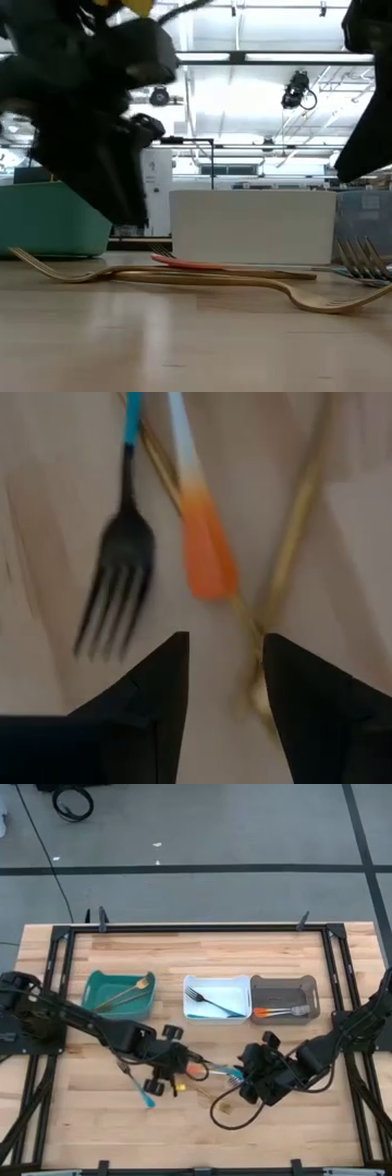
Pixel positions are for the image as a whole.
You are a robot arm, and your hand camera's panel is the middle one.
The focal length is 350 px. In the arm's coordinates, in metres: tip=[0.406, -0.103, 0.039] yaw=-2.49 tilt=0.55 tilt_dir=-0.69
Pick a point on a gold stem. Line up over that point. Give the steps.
Gold stem: at (292, 555)
Spot straight below the gripper: (238, 654)
Offset right in the image: about 0.024 m
Offset up in the image: about 0.042 m
Image right, in the arm's axes = (cos(yaw), sin(yaw)) = (cos(-2.49), sin(-2.49)) = (-0.795, -0.606)
Image up, in the arm's axes = (-sin(yaw), cos(yaw)) = (0.606, -0.795)
Move = offset right * image right + offset up * image up = 0.024 * (-0.795, -0.606) + 0.042 * (0.606, -0.795) = (0.006, -0.048) m
Target = tip + move = (0.406, -0.103) + (0.006, -0.048) = (0.412, -0.151) m
Distance to move = sqrt(0.006^2 + (-0.048)^2) = 0.048 m
Lined up to begin with (within 0.02 m)? 0.048 >= 0.02, so no
